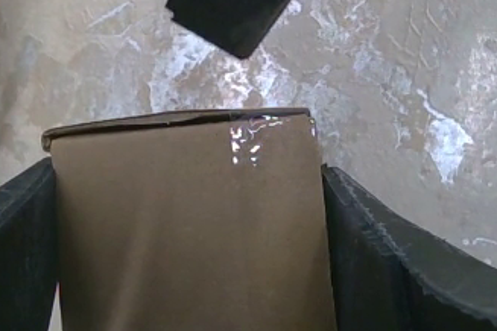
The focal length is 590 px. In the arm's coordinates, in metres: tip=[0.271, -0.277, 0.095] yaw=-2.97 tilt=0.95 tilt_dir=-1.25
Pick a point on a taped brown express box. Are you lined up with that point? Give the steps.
Taped brown express box: pixel (187, 307)
Going straight down, the gripper lands at: (194, 181)
Gap right in the image ≈ 0.004 m
Gap up in the image ≈ -0.026 m
Image right, in the arm's axes = (cos(yaw), sin(yaw)) = (cos(-2.97), sin(-2.97)) = (-0.985, -0.171)
Image up, in the arm's axes = (-sin(yaw), cos(yaw)) = (0.171, -0.985)
Move = gap right × image right + gap up × image up = 0.004 × (-0.985, -0.171) + (-0.026) × (0.171, -0.985) = (-0.008, 0.025) m
New position = tip + move = (0.271, -0.277) + (-0.008, 0.025) = (0.263, -0.252) m
Distance to move = √((-0.008)² + 0.025²) = 0.026 m
Lined up (within 0.02 m)? 0.026 ≥ 0.02, so no
